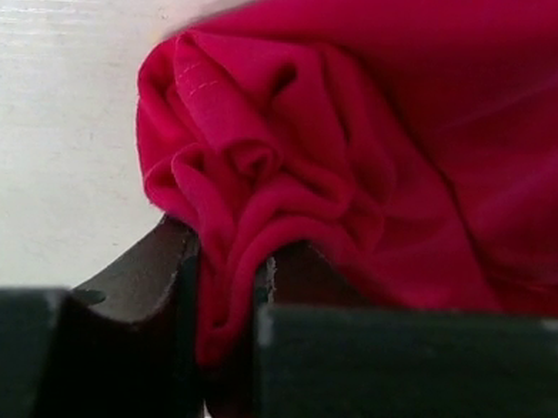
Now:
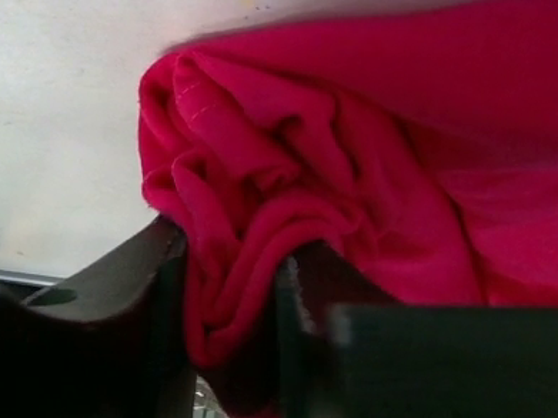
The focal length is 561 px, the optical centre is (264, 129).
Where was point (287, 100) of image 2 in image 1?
moved
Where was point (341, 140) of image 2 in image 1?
moved
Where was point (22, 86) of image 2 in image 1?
out of view
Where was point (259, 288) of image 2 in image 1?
moved
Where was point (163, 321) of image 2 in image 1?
on the gripper
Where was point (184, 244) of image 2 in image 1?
on the gripper
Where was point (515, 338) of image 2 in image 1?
on the gripper
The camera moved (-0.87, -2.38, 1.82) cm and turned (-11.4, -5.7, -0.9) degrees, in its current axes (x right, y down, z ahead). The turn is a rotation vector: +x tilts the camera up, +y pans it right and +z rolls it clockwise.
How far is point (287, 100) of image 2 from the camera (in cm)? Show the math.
Match in image 1: it moved, so can't triangulate
Depth by eye ≈ 11.3 cm
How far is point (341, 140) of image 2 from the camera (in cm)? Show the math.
Match in image 1: it moved, so can't triangulate
Depth by eye ≈ 11.9 cm
